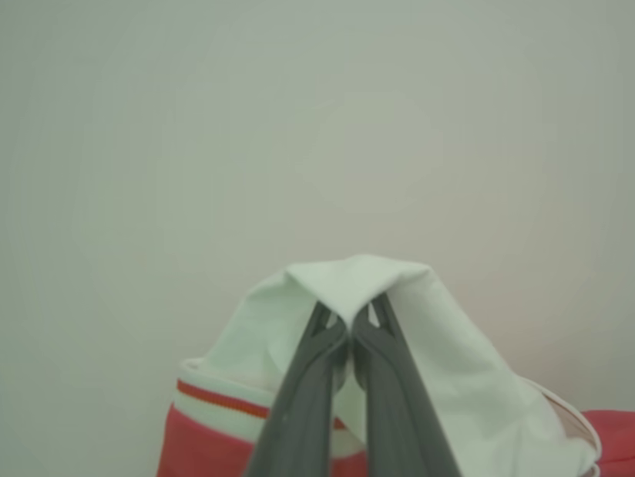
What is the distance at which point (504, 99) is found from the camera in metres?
0.346

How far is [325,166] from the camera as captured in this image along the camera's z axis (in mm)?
305

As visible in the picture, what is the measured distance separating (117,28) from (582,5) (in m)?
0.424

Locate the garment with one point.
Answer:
(491, 407)

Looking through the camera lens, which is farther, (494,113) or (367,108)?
(494,113)

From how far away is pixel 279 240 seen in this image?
0.306 meters

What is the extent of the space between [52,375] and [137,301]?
0.273ft

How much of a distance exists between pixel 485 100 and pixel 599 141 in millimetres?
158

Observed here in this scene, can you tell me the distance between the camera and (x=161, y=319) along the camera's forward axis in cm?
29.6

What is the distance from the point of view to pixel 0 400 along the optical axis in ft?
0.898

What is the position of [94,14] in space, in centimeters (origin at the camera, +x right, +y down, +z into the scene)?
(-15.7, -15.8, 28.0)

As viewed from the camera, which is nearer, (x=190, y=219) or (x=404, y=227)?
(x=190, y=219)

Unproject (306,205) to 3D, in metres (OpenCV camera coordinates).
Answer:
(-0.008, -0.026, 0.306)

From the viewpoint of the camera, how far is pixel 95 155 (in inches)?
10.78

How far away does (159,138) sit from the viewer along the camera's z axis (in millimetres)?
280

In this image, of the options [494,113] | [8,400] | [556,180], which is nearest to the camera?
[8,400]

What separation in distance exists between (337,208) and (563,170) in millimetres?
257

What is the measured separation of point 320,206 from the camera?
0.308 meters
